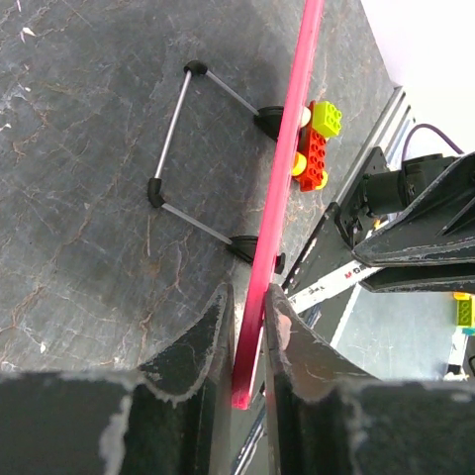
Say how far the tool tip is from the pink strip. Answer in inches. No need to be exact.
4 in
